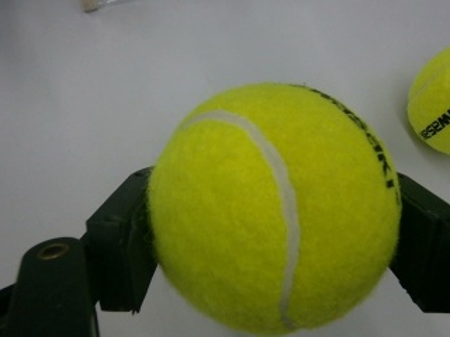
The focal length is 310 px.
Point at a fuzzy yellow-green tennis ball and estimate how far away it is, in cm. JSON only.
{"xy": [274, 193], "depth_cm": 5.9}
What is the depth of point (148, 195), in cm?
7.8
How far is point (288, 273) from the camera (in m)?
0.061
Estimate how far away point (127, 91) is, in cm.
19.7
